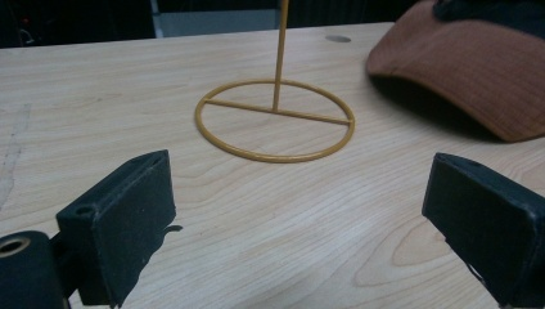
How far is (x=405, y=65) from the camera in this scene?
0.294 meters

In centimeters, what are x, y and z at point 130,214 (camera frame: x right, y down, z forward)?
(-3.6, 1.5, 6.9)

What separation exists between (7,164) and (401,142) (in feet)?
1.061

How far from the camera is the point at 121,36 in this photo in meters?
1.431

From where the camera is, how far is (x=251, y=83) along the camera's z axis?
345 mm

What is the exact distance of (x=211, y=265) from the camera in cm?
15.0

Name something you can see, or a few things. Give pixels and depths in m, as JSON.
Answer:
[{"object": "hat", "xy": [463, 71], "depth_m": 0.264}]

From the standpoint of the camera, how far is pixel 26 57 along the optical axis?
371mm

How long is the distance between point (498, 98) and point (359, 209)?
0.608 ft

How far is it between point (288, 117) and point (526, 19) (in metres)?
0.249

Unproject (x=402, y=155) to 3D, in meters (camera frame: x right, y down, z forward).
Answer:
(0.114, 0.000, 0.244)

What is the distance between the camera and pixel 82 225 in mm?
57

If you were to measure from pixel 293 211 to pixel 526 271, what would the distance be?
0.132m

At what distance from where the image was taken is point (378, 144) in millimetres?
256

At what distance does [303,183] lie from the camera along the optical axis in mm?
207

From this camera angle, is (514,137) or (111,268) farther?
(514,137)

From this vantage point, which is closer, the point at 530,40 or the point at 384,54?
the point at 530,40

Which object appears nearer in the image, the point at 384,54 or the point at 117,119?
the point at 117,119
